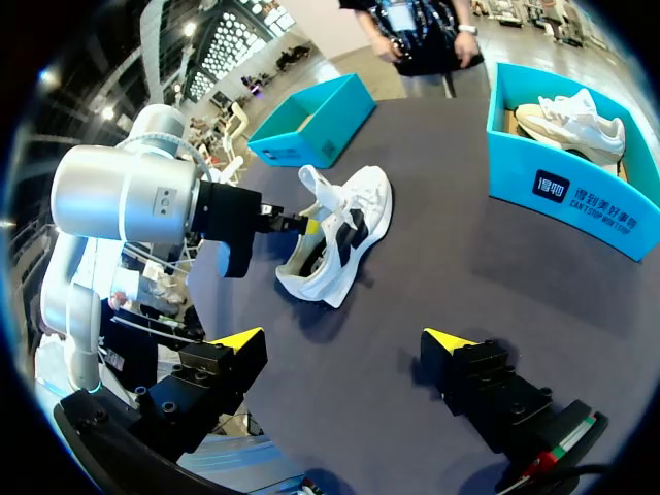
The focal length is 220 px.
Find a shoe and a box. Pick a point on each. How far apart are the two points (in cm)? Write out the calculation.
Shoe: pixel (354, 210), depth ≈ 36.1 cm
Box: pixel (312, 126), depth ≈ 47.0 cm
Gap in the image plane ≈ 26.2 cm
Depth gap = 47.0 − 36.1 = 10.9 cm
Distance = √(gap in the image plane² + depth gap²) = √(26.2² + 10.9²) = 28.4 cm
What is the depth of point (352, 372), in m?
0.320
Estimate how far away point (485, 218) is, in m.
0.304
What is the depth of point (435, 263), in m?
0.324
